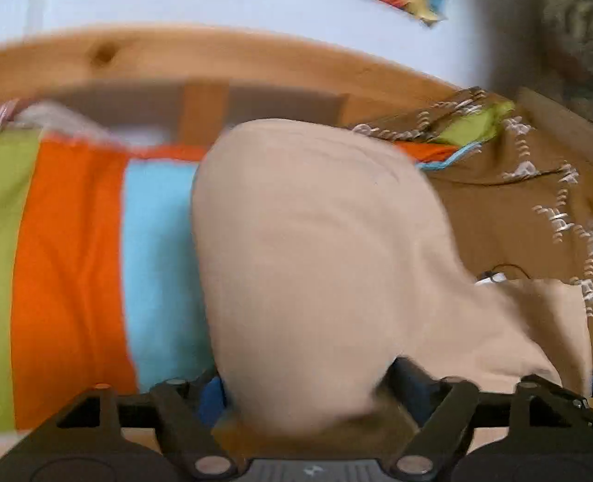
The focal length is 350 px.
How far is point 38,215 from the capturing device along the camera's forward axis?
203 mm

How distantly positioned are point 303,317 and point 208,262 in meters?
0.047

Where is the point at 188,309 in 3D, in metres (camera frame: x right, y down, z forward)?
(-0.074, 0.045, 0.225)

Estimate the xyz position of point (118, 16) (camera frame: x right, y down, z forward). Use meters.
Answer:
(-0.197, -0.254, 0.283)

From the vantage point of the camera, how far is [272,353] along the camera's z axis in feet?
0.392

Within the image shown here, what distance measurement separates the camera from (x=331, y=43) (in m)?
0.410

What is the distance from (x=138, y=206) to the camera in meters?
0.268

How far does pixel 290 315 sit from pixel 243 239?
0.036 m

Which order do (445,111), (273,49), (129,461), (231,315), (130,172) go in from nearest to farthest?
(129,461), (231,315), (130,172), (273,49), (445,111)

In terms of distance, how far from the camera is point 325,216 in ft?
0.478

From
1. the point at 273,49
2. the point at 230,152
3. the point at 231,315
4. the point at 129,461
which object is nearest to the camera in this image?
the point at 129,461

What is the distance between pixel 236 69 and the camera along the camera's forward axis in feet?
1.060

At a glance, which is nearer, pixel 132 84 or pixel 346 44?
pixel 132 84

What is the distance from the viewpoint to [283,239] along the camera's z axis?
13.6 cm

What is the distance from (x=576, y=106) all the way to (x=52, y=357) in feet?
2.557

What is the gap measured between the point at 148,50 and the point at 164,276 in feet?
0.710

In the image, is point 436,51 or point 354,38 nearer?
point 354,38

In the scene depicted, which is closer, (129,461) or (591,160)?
(129,461)

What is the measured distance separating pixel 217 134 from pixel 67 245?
200mm

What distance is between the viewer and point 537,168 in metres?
0.356

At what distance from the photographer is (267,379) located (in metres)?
0.118

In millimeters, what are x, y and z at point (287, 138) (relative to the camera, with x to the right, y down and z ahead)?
(-5, -51, 166)

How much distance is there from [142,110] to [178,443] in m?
0.337
